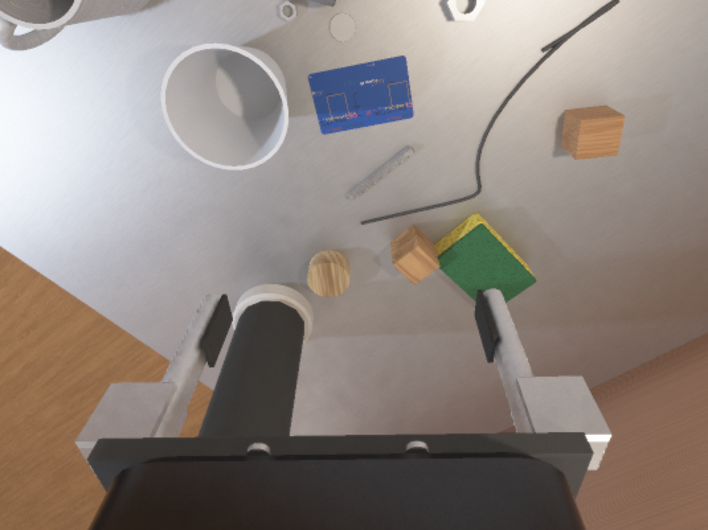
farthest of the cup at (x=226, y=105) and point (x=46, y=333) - Point (x=46, y=333)
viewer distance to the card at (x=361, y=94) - 39.5 cm
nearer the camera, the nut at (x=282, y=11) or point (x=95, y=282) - The nut at (x=282, y=11)
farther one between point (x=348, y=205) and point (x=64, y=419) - Point (x=64, y=419)
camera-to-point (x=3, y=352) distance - 158.9 cm
